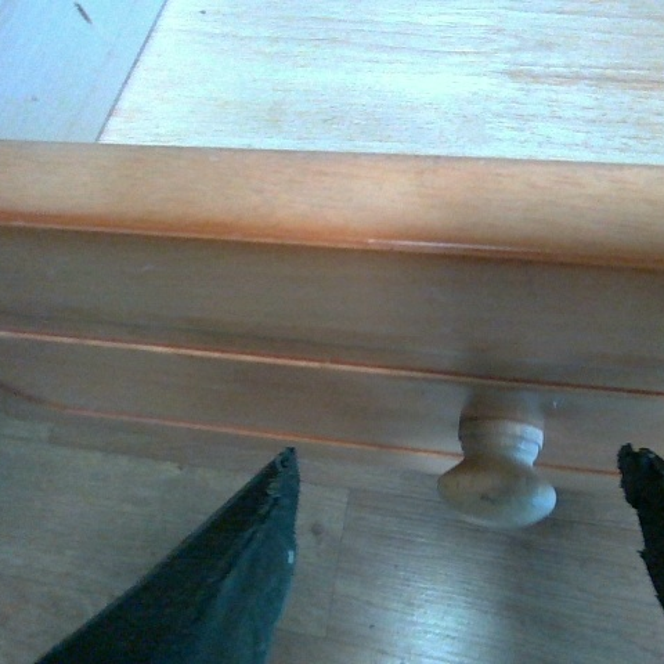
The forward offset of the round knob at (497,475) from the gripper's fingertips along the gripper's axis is 5 mm.
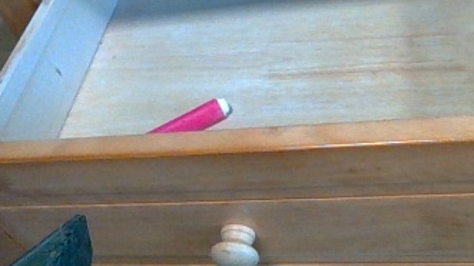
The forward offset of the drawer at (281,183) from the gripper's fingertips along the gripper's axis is 137 mm.
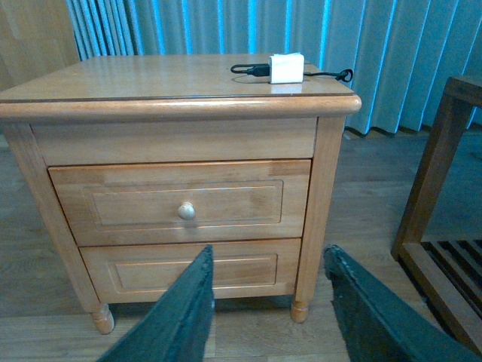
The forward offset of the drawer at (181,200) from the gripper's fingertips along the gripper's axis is 306 mm.
